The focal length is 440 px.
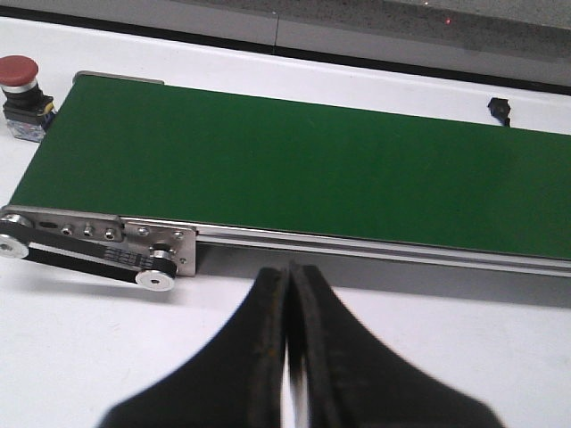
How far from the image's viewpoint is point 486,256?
33.1 centimetres

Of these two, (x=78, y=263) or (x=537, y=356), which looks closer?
(x=78, y=263)

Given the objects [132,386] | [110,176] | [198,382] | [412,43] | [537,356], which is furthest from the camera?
[412,43]

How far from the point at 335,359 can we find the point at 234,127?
0.323 m

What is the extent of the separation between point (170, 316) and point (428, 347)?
20.4 cm

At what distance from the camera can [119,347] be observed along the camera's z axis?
31.7 centimetres

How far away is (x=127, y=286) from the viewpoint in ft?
1.141

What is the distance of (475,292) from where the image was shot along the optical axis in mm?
389

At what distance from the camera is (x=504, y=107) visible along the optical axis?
558 mm

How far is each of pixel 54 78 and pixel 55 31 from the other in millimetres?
95

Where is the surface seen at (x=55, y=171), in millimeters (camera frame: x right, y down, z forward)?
(-170, -17, 325)

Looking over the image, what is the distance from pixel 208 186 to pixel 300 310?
0.244 metres

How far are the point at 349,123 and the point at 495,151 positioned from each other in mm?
136

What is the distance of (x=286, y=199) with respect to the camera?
335mm

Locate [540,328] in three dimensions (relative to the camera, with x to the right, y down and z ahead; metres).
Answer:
(0.215, 0.114, 0.374)

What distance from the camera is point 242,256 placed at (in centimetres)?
37.9

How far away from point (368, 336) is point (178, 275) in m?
0.297

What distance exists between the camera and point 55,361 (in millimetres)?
305

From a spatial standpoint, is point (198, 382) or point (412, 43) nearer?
point (198, 382)

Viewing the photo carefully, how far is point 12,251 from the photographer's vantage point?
0.294 m

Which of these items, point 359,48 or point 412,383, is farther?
point 359,48

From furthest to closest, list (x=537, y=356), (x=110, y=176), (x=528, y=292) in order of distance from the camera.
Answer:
(x=528, y=292)
(x=537, y=356)
(x=110, y=176)

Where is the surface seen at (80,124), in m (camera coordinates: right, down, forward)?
(-0.167, -0.057, 0.358)
